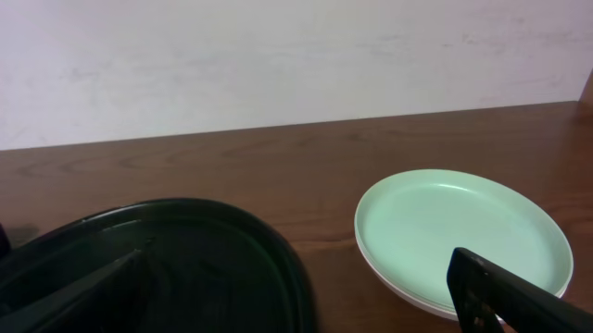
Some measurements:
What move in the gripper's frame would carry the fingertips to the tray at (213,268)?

left 84 millimetres, then down 156 millimetres, then forward 166 millimetres

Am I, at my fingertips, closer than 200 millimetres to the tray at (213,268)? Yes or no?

no

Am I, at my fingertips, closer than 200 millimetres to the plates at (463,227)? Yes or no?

no

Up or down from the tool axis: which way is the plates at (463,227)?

down

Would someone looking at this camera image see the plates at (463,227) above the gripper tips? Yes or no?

yes

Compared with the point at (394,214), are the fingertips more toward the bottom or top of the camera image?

bottom

